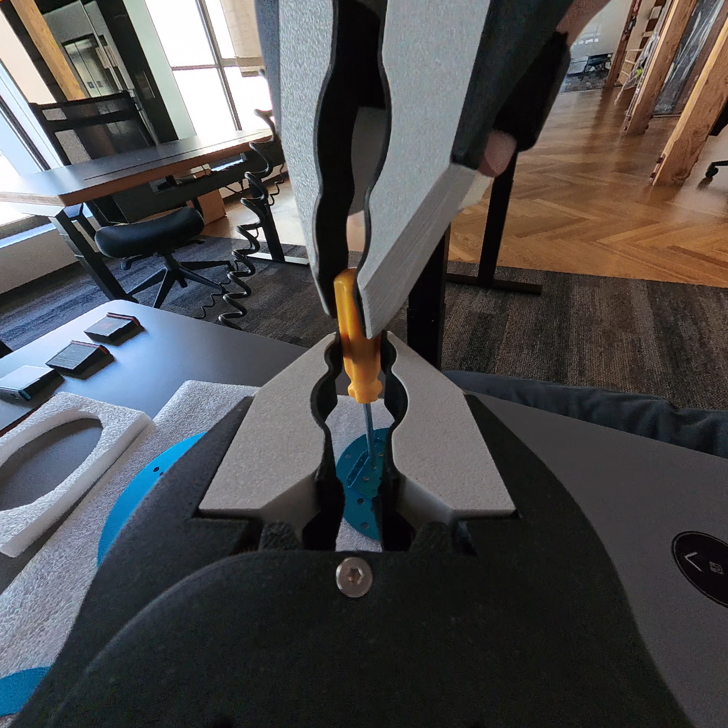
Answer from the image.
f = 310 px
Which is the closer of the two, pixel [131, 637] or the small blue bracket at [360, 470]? Pixel [131, 637].
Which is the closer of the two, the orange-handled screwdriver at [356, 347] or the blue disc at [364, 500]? The orange-handled screwdriver.
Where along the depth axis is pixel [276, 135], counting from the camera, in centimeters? 145.4 cm.
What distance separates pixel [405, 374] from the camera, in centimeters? 10.4 cm.
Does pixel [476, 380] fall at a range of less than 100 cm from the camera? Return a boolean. True
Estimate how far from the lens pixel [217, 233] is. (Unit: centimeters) 287.1 cm.
